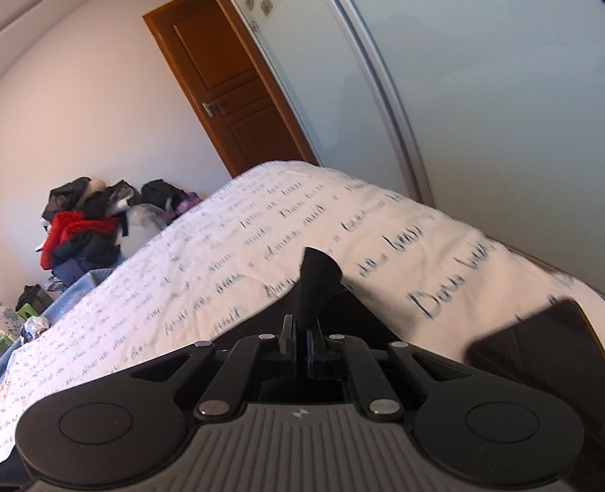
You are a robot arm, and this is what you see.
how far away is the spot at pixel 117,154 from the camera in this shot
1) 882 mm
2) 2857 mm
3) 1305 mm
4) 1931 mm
4

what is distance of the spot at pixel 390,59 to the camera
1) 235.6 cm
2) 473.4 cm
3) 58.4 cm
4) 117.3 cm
3

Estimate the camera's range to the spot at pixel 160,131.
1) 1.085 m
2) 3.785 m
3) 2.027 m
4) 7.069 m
3

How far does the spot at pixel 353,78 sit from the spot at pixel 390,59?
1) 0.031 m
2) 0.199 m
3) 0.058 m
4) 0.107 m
2

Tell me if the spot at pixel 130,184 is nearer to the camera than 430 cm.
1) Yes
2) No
1

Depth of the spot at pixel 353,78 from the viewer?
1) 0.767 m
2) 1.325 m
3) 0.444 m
1

